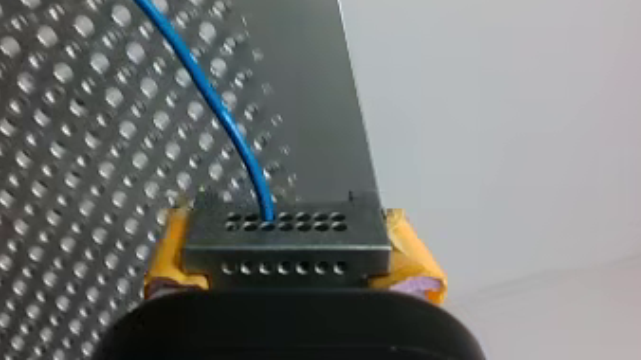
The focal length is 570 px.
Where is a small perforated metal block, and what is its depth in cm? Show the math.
Position in the image: (321, 249)
Endpoints: (186, 240), (387, 242)
Apparent span = sqrt((387 - 186)**2 + (242 - 240)**2) = 201 px
Physical span ~ 4.0 cm
Distance = focal length * physical span / apparent span = 570 * 4.0 / 201 = 11.3 cm
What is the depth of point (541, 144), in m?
0.36
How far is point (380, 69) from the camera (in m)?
0.33
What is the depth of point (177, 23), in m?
0.30
